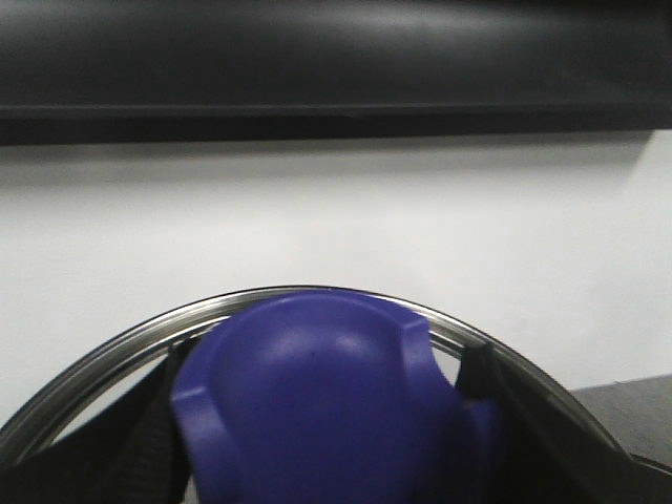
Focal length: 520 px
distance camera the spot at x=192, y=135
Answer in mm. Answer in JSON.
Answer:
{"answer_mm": 310}
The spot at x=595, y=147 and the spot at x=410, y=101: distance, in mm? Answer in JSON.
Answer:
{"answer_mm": 225}
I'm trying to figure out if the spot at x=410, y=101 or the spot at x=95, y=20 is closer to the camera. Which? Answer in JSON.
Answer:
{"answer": "spot at x=95, y=20"}
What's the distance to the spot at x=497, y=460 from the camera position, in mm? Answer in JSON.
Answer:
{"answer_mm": 89}
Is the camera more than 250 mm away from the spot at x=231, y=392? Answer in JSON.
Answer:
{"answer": false}
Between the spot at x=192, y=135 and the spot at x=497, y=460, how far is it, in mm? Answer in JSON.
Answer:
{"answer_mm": 266}
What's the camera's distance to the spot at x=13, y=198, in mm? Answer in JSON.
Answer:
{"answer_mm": 356}
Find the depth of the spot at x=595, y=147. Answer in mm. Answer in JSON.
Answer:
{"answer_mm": 469}
